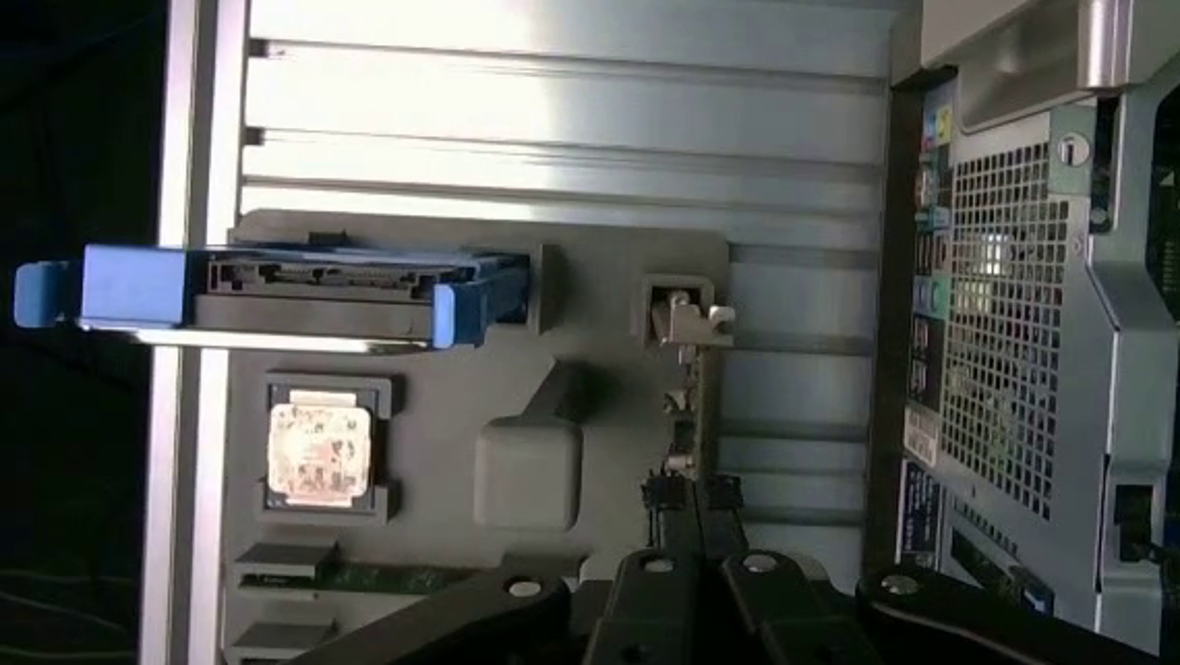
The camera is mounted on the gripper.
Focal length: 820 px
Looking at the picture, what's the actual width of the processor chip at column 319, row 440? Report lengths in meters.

0.044 m

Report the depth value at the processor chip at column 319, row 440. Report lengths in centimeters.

34.8 cm

